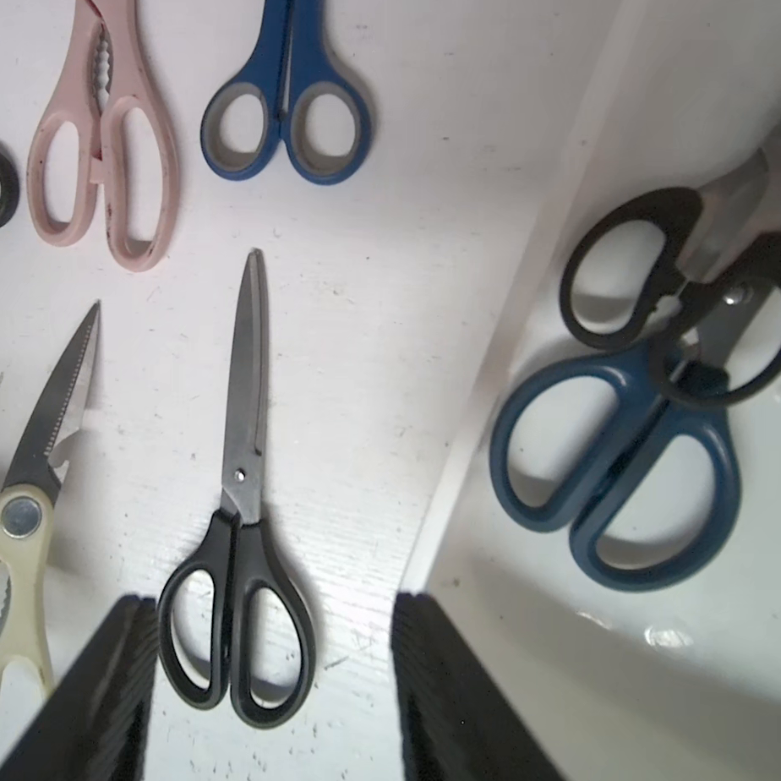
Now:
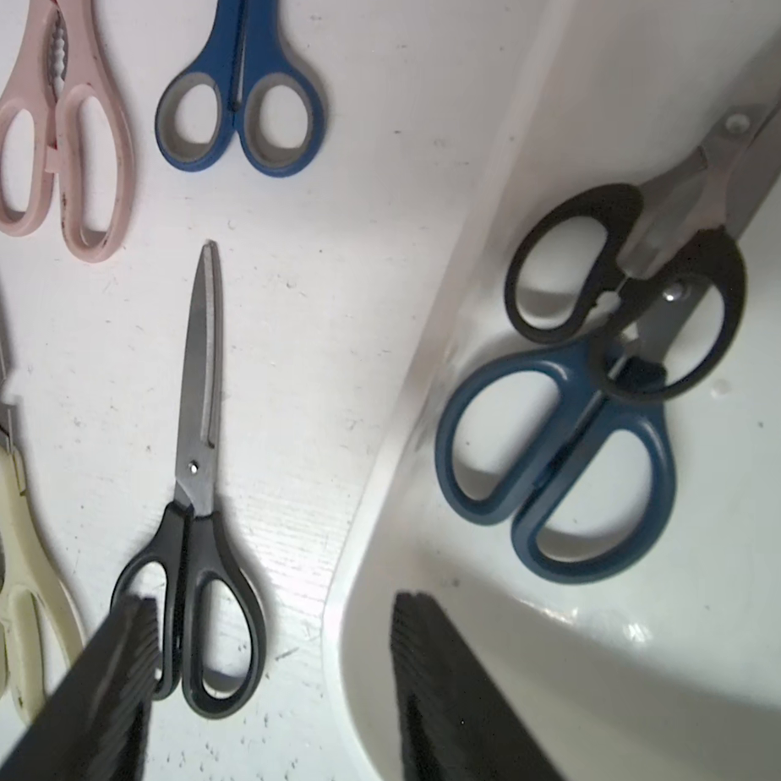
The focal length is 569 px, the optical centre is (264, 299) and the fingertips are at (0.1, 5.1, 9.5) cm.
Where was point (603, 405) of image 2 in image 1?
[663, 410]
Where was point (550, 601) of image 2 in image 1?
[610, 610]
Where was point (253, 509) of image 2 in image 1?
[300, 517]
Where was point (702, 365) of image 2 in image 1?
[768, 369]
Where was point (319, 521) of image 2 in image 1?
[368, 528]
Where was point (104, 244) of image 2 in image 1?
[149, 253]
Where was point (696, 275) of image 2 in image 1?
[758, 278]
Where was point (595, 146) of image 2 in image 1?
[653, 150]
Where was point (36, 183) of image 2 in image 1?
[81, 194]
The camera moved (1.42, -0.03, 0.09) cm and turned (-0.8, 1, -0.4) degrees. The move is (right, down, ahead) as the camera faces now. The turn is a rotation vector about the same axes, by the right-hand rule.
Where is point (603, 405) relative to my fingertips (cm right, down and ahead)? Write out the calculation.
In image 1: (663, 410)
Lens distortion: small
With the camera's turn undone = (663, 410) rotated by (0.8, -1, 0.4) degrees = (647, 403)
Disparity in x = 647 - 603 = 44 px
Pixels from centre = 647 - 264 = 383 px
Depth = (focal length * move right - pixels from centre * move ahead) / disparity = (569 * 1.42 - 383 * 0.09) / 44 = (807.98 - 34.47) / 44 = 773.51 / 44 = 17.6 cm
Right of the camera: about 10.5 cm
Down from the camera: about 3.0 cm
Offset = (right, down, depth) - fingertips = (10.5, 3.0, 17.6) - (0.1, 5.1, 9.5) = (10.4, -2.1, 8.1) cm
Between the fingers? no
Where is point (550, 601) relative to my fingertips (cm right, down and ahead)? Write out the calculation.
In image 1: (610, 610)
Lens distortion: small
With the camera's turn undone = (610, 610) rotated by (0.8, -1, 0.4) degrees = (592, 599)
Disparity in x = 592 - 550 = 42 px
Pixels from centre = 592 - 264 = 328 px
Depth = (focal length * move right - pixels from centre * move ahead) / disparity = (569 * 1.42 - 328 * 0.09) / 42 = (807.98 - 29.52) / 42 = 778.46 / 42 = 18.5 cm
Right of the camera: about 9.3 cm
Down from the camera: about 9.2 cm
Offset = (right, down, depth) - fingertips = (9.3, 9.2, 18.5) - (0.1, 5.1, 9.5) = (9.2, 4.1, 9.0) cm
Between the fingers? no
